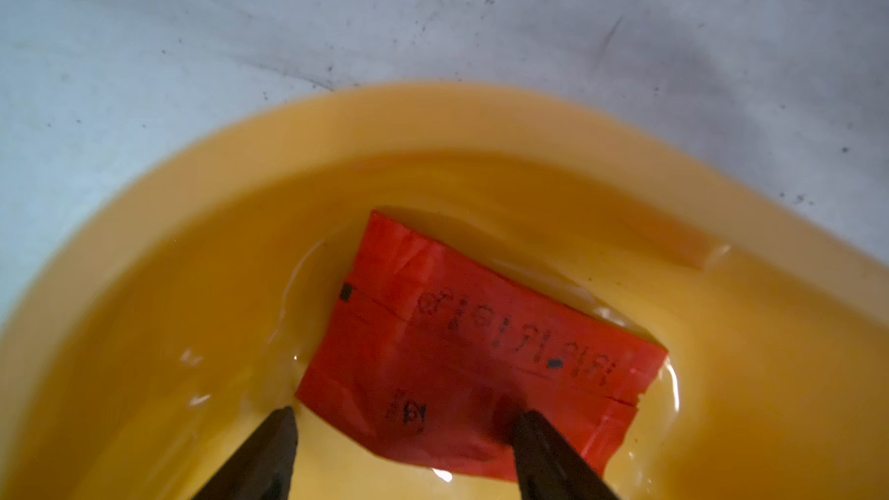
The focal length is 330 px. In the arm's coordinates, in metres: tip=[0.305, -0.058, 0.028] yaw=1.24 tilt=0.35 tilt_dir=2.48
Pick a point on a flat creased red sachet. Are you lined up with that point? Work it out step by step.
Flat creased red sachet: at (455, 339)
Going straight down, the gripper lands at: (409, 429)
Error right in the image ≈ 0.011 m
Error up in the image ≈ 0.027 m
Image right, in the arm's axes = (cos(yaw), sin(yaw)) = (cos(1.24), sin(1.24)) = (0.325, 0.946)
Image up, in the arm's axes = (-sin(yaw), cos(yaw)) = (-0.946, 0.325)
Move = error right · image right + error up · image up = 0.011 · (0.325, 0.946) + 0.027 · (-0.946, 0.325) = (-0.022, 0.019) m
Goal = tip + move = (0.305, -0.058) + (-0.022, 0.019) = (0.283, -0.039) m
Distance to move = √((-0.022)² + 0.019²) = 0.029 m
Lined up (within 0.02 m)? 0.029 ≥ 0.02, so no
